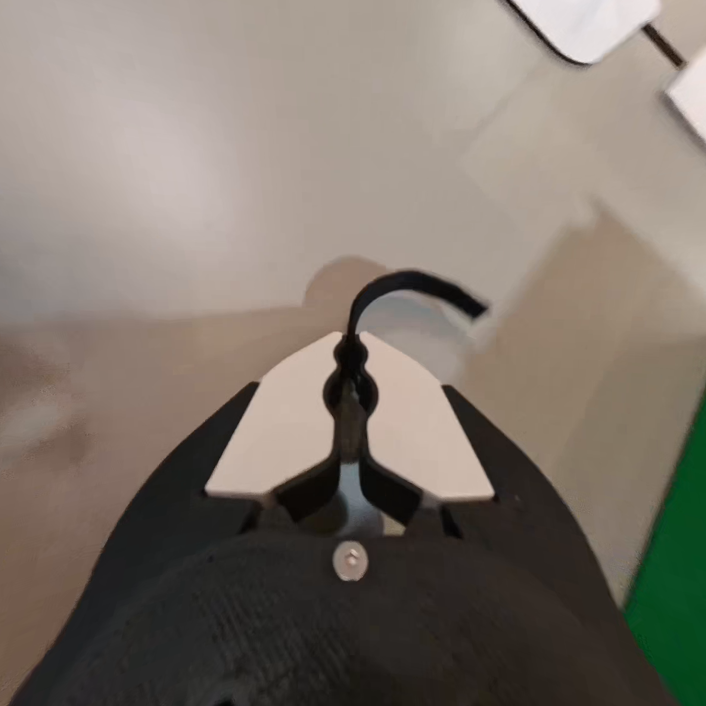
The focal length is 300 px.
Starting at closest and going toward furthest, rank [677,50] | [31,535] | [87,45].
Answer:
[31,535] → [87,45] → [677,50]

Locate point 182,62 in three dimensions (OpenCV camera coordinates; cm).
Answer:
(-9.3, -15.7, 16.3)

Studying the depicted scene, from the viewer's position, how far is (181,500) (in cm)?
6.3

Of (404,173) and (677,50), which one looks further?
(677,50)

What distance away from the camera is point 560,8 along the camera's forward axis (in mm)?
243

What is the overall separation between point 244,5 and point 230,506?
268 mm

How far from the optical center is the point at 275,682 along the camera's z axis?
3.9 centimetres

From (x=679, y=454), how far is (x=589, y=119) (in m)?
0.245

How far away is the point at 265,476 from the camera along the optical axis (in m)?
0.068

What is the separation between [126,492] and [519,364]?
0.201 metres

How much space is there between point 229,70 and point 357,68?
78 millimetres

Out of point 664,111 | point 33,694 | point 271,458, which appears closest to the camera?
point 33,694

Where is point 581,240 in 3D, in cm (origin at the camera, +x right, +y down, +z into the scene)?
(15.4, -7.5, 20.4)

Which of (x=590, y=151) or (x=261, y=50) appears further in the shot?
(x=590, y=151)

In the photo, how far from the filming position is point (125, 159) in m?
0.146

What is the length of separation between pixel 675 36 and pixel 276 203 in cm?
42.0

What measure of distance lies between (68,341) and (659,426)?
0.318 m

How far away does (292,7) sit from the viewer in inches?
7.37

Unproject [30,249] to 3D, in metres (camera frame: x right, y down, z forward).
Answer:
(-0.139, -0.044, 0.129)

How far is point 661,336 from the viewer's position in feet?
0.662

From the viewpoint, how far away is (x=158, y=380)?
0.131 metres

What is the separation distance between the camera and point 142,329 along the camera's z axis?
0.133m

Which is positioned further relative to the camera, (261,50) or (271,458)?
(261,50)
